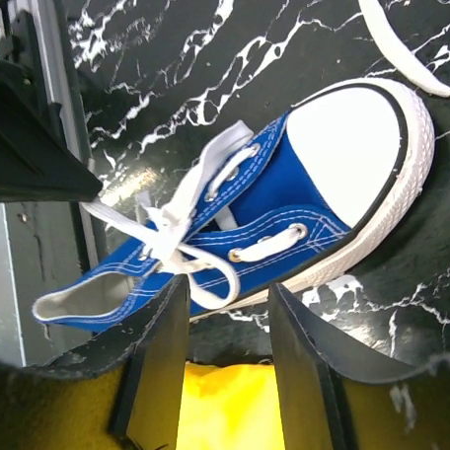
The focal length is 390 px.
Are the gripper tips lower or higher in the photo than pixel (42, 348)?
Higher.
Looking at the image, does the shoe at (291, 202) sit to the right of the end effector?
Yes.
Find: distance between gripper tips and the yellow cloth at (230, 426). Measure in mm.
117 millimeters.
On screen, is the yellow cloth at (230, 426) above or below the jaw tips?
Below.
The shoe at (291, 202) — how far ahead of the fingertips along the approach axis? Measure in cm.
5.7 centimeters.
